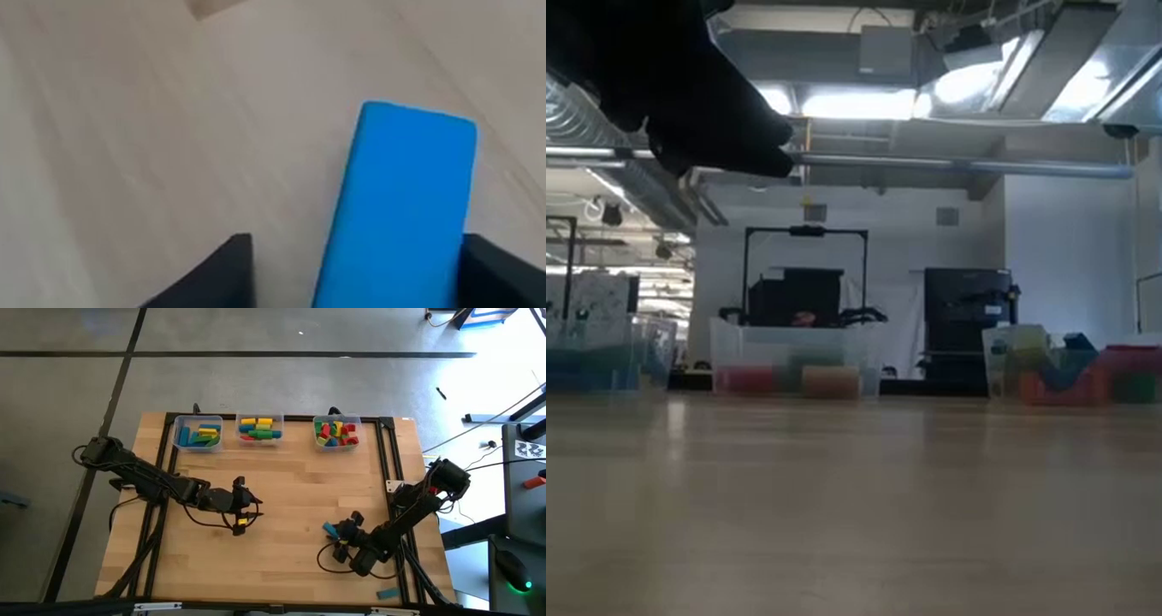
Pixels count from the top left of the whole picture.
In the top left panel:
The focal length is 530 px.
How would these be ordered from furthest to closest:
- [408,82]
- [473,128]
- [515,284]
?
[408,82], [473,128], [515,284]

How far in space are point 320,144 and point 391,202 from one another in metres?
0.03

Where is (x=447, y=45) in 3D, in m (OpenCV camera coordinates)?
(0.043, -0.027, 0.128)

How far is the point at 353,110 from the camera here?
0.12m

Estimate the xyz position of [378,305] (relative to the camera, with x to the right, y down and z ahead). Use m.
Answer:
(0.018, 0.026, 0.088)

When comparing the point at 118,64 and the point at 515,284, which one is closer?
the point at 515,284

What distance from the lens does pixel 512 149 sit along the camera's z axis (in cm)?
11.5

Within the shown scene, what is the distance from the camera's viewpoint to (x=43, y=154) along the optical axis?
0.13 metres

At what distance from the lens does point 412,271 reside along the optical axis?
0.09 metres

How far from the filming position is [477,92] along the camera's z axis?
122 mm

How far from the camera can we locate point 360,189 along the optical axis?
9.7 cm

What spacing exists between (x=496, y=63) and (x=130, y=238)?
93 millimetres

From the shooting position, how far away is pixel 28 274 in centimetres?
11.4

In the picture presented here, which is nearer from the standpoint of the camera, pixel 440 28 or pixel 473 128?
pixel 473 128

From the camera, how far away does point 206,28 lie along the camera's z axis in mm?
137

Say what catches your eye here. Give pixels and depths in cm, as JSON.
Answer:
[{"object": "blue block", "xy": [394, 262], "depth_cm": 9.1}]

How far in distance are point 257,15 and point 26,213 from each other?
0.235 feet
